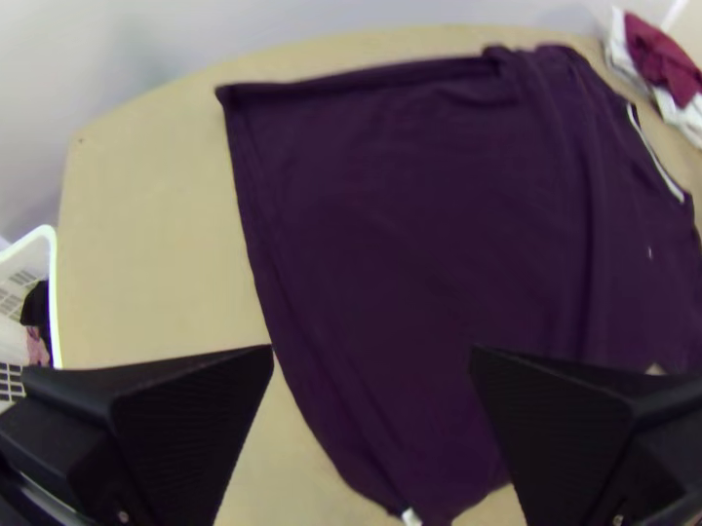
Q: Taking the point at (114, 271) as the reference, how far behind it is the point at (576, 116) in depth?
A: ~6.7 centimetres.
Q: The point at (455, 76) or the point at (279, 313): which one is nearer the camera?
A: The point at (279, 313).
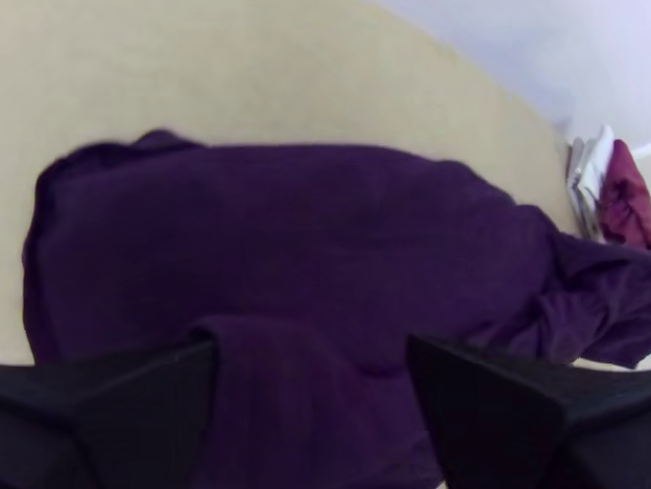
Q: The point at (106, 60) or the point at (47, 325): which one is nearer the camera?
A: The point at (47, 325).
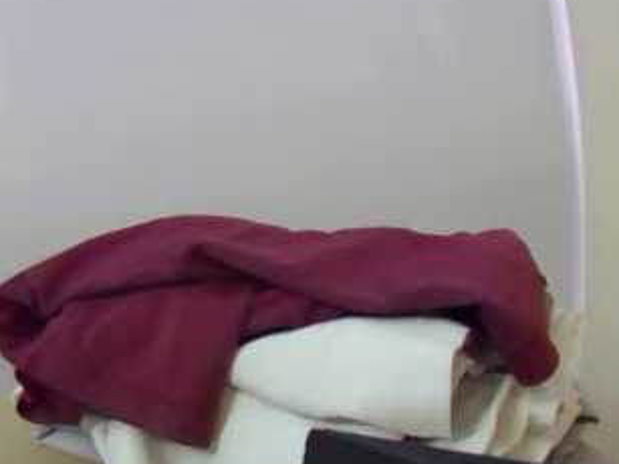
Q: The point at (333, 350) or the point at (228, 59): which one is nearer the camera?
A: The point at (333, 350).
